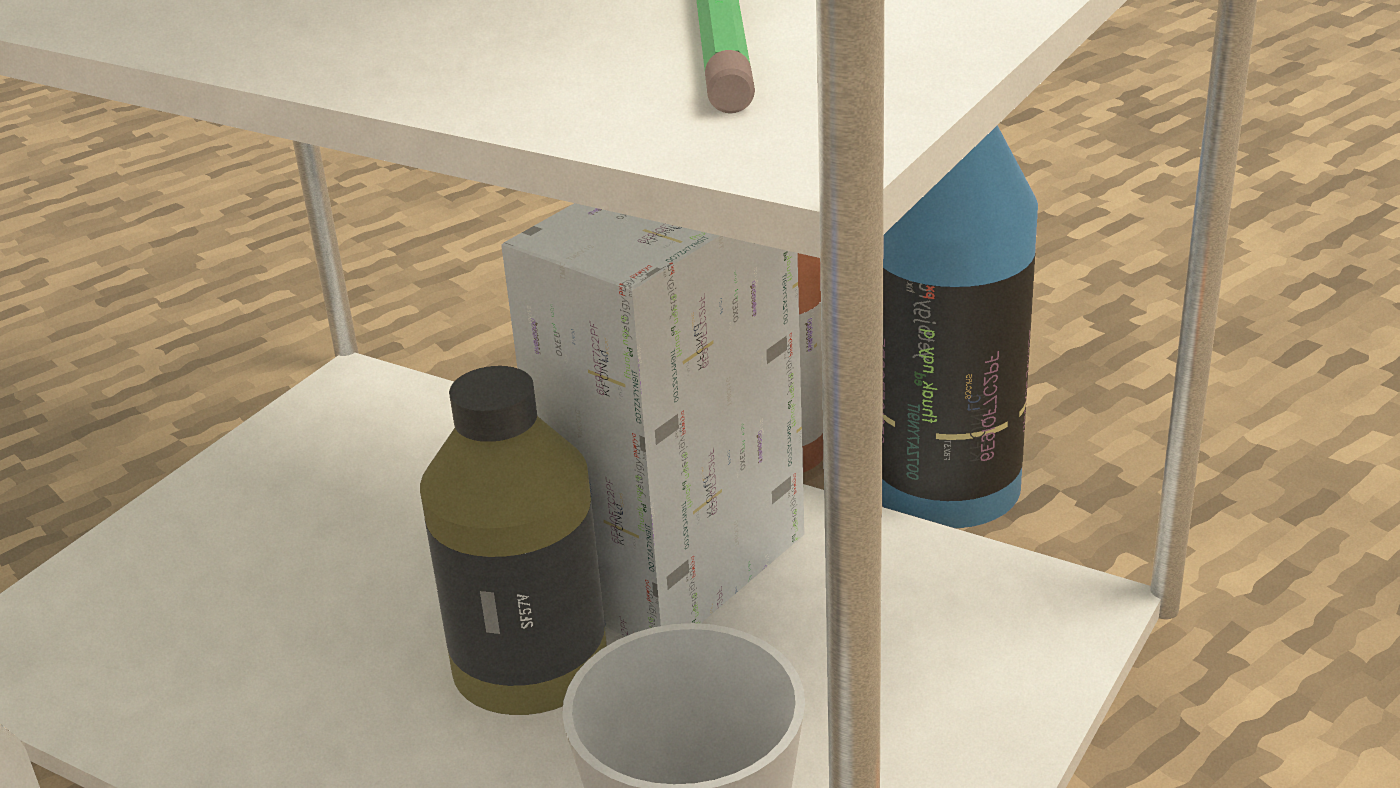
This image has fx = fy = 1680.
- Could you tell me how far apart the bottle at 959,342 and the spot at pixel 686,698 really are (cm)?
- 20.8cm
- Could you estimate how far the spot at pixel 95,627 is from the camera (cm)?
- 69.9cm
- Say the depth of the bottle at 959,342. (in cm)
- 69.0cm
